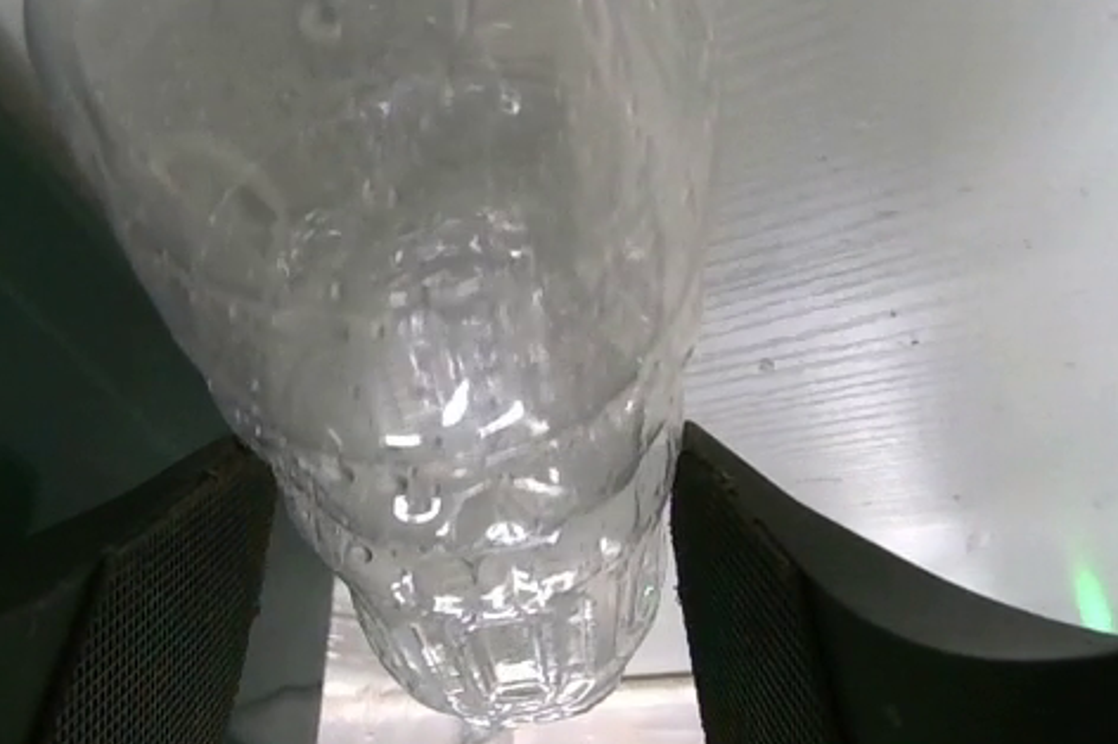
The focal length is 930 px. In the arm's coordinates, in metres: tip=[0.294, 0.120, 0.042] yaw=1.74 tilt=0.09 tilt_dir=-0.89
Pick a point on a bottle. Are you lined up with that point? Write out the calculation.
Bottle: at (365, 29)
Spot straight below the gripper: (473, 441)
Offset right in the picture ≈ -0.010 m
Offset up in the picture ≈ 0.072 m
Picture right, in the arm's axes = (cos(yaw), sin(yaw)) = (cos(1.74), sin(1.74)) = (-0.168, 0.986)
Picture up, in the arm's axes = (-sin(yaw), cos(yaw)) = (-0.986, -0.168)
Move = offset right × picture right + offset up × picture up = -0.010 × (-0.168, 0.986) + 0.072 × (-0.986, -0.168) = (-0.069, -0.022) m
New position = tip + move = (0.294, 0.120) + (-0.069, -0.022) = (0.225, 0.098) m
Length of the move = √((-0.069)² + (-0.022)²) = 0.072 m
Lined up (within 0.02 m)? 0.072 ≥ 0.02, so no
